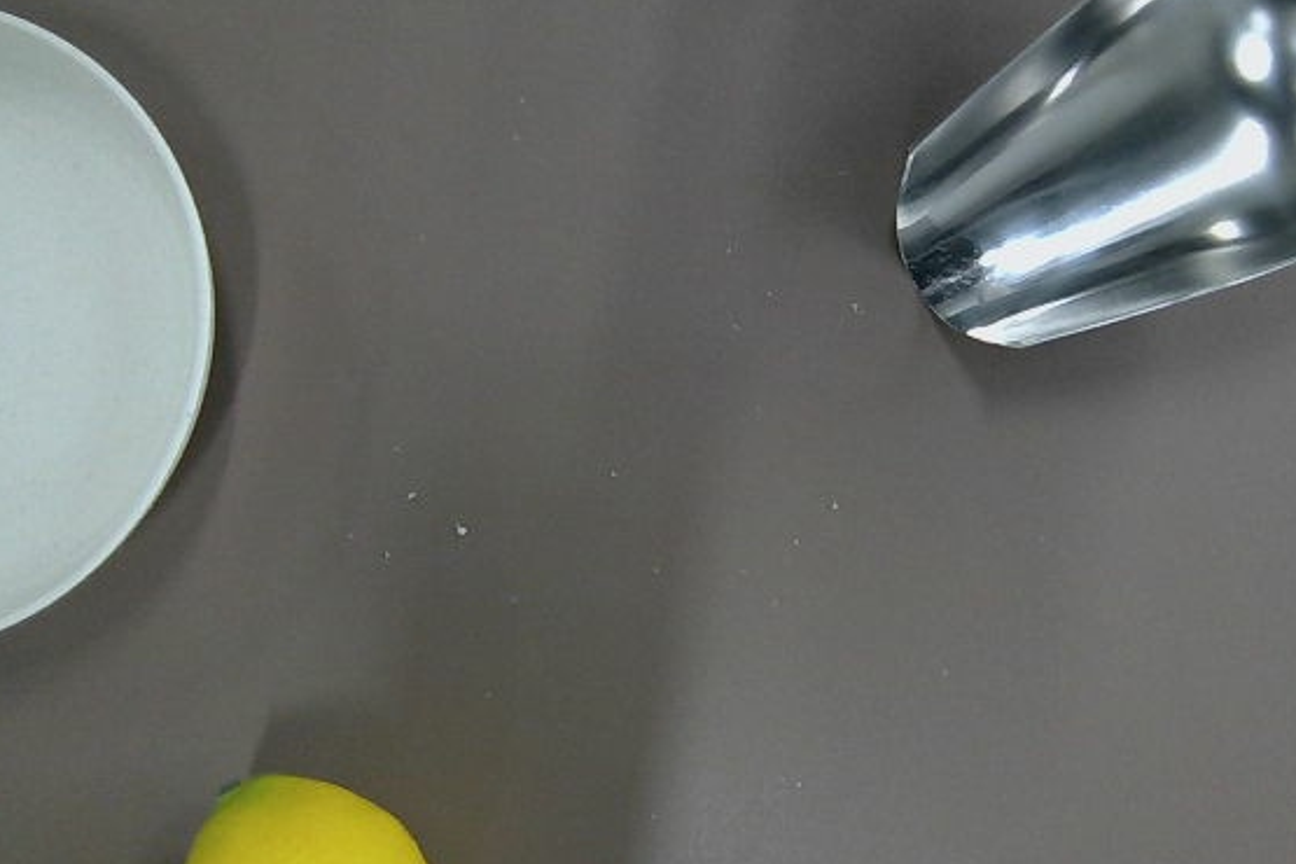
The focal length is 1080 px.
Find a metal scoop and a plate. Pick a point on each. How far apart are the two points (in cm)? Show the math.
Metal scoop: pixel (1222, 110), depth ~ 31.3 cm
Plate: pixel (96, 279), depth ~ 34.6 cm
Gap across the image ~ 34.8 cm
Depth gap = 34.6 - 31.3 = 3.3 cm
Total distance = sqrt(gap across the image**2 + depth gap**2) = sqrt(34.8**2 + 3.3**2) = 35.0 cm
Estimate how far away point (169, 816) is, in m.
0.342
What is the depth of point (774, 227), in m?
0.343
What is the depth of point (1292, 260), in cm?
30.6
